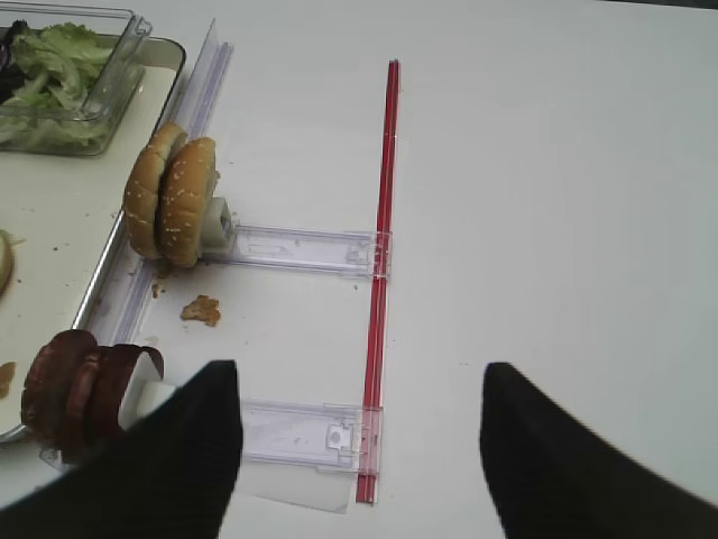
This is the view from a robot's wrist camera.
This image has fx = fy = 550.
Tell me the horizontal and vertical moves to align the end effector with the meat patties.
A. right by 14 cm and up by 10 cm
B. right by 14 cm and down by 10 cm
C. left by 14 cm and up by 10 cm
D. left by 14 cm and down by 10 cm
D
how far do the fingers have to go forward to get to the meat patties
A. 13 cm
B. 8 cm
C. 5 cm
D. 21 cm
A
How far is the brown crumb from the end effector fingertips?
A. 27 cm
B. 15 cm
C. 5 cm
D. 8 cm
A
